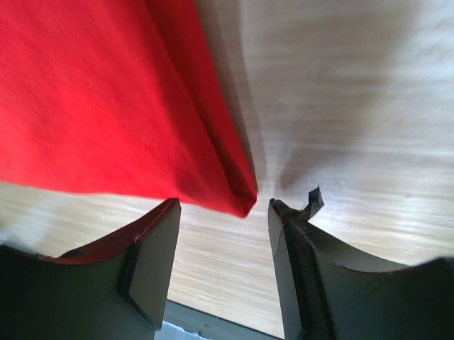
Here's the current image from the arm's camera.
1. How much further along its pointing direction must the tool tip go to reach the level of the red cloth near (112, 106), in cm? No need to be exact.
About 3 cm along the axis.
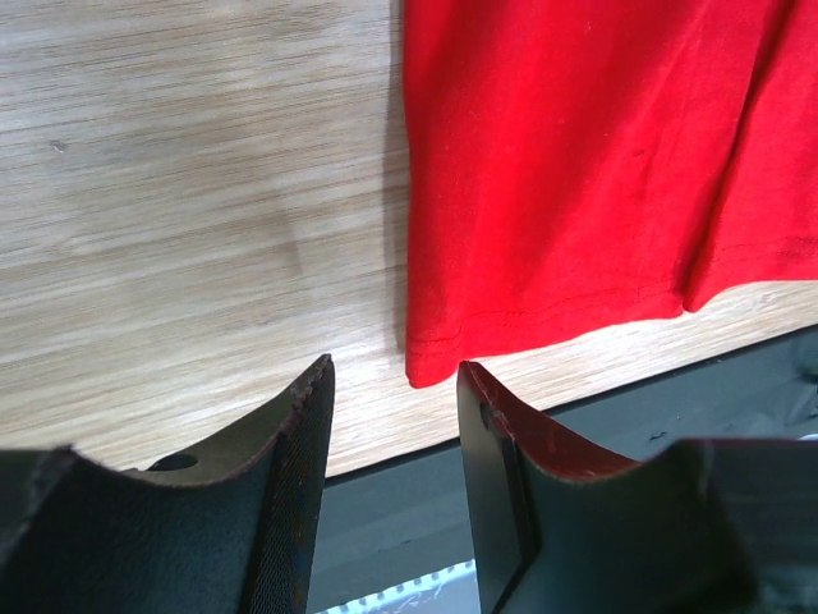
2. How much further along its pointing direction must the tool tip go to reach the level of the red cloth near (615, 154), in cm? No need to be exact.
About 5 cm along the axis.
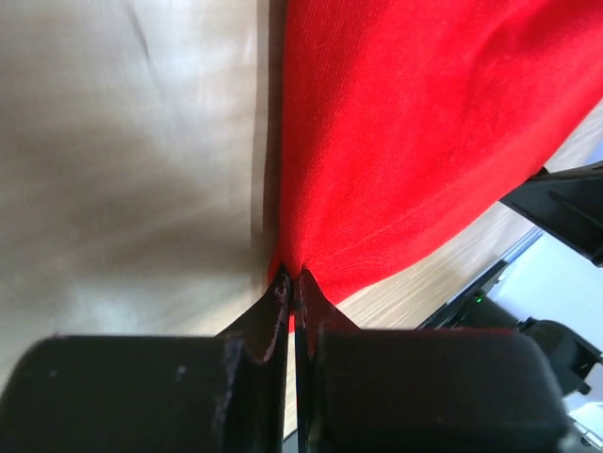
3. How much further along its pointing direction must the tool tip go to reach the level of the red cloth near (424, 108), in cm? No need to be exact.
About 5 cm along the axis.
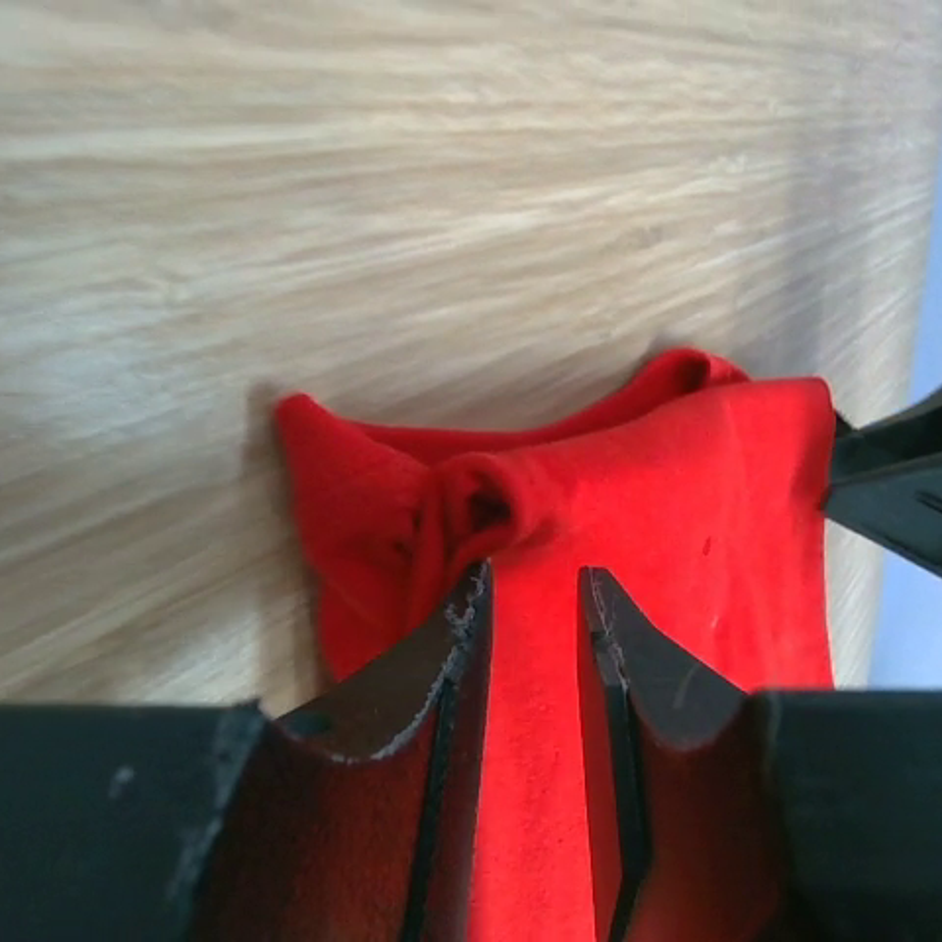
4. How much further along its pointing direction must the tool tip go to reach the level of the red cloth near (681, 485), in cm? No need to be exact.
About 5 cm along the axis.
